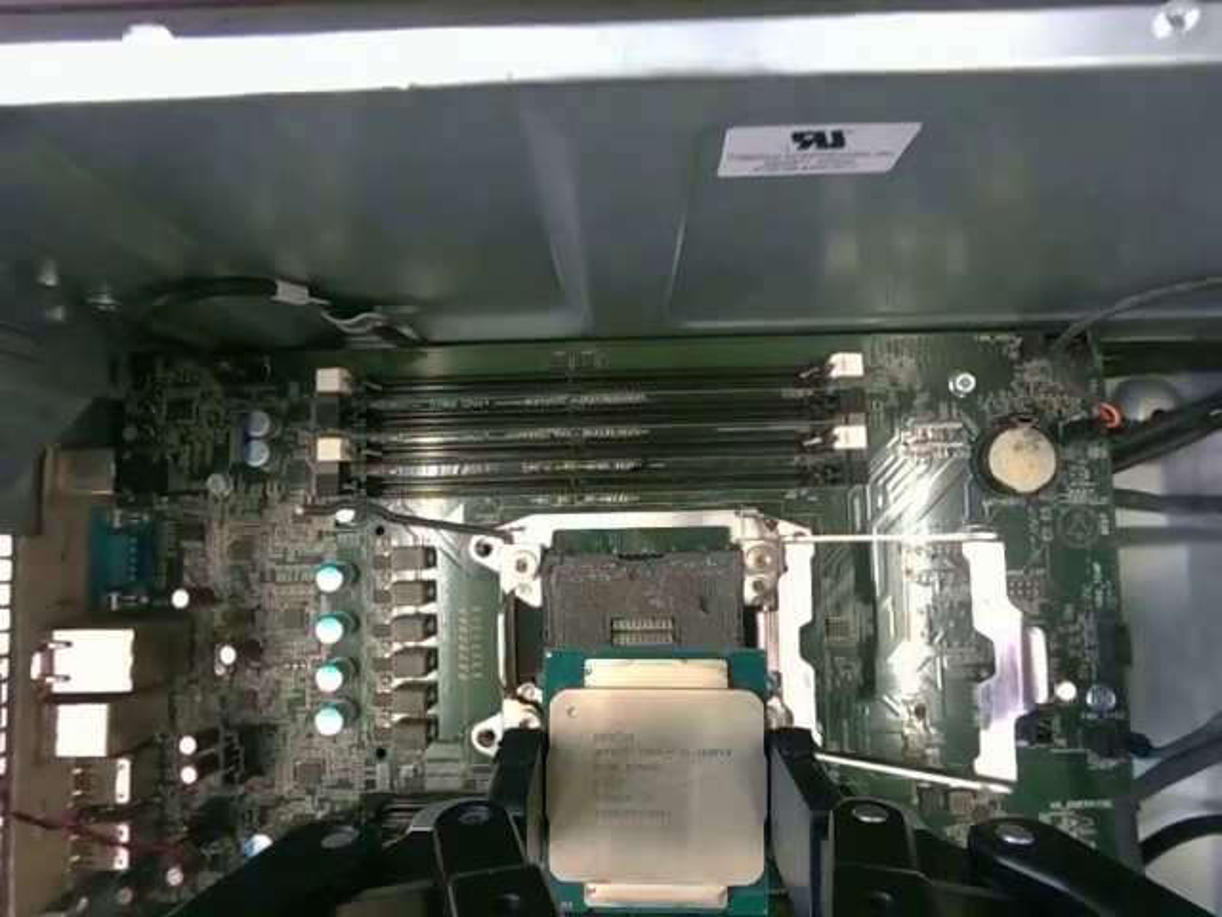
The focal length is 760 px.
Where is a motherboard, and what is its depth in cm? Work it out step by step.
Location: (358, 549)
Opposite edges: (48, 641), (1115, 566)
Size in the image = √((1115 − 48)² + (641 − 566)²) = 1070 px
True size ≈ 30.3 cm
Depth = focal length × true size ÷ size in the image = 760 × 30.3 ÷ 1070 = 21.5 cm
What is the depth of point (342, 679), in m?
0.219
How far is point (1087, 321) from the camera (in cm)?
20.3
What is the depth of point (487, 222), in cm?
15.2
